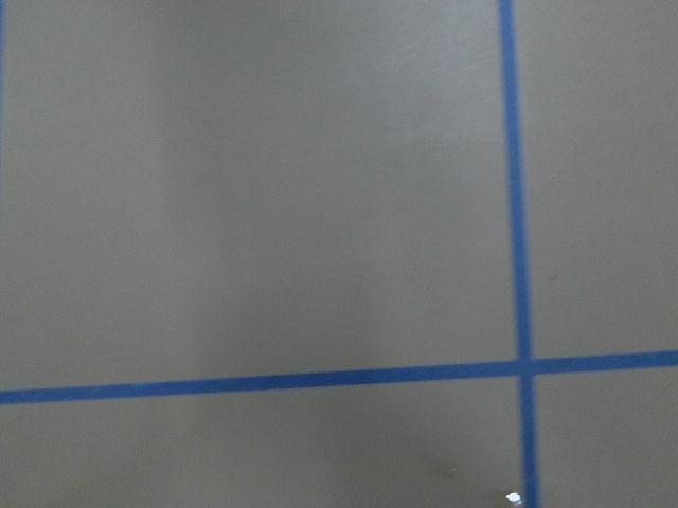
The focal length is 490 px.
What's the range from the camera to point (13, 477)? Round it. roughly 32 cm
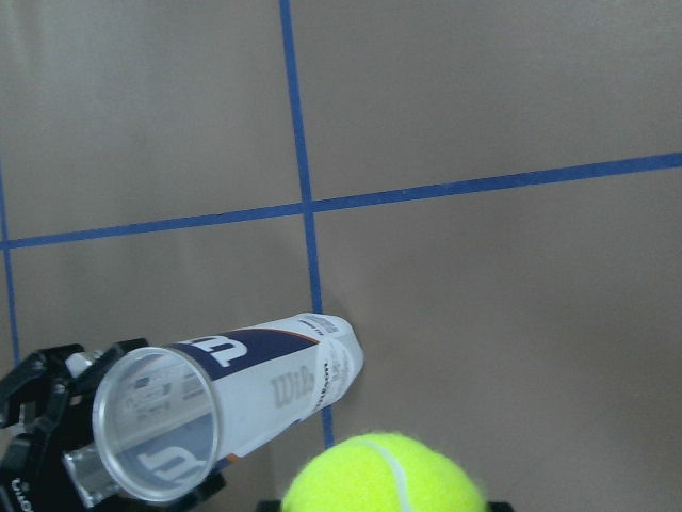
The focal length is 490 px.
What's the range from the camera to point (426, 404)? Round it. roughly 41 cm
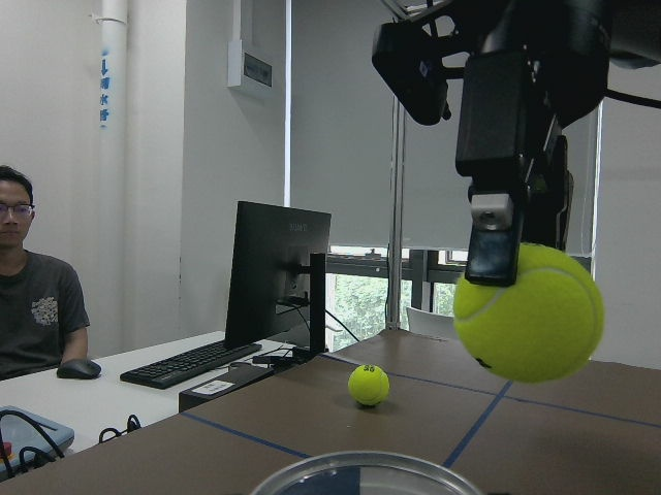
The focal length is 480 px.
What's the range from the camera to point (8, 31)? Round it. roughly 219 cm
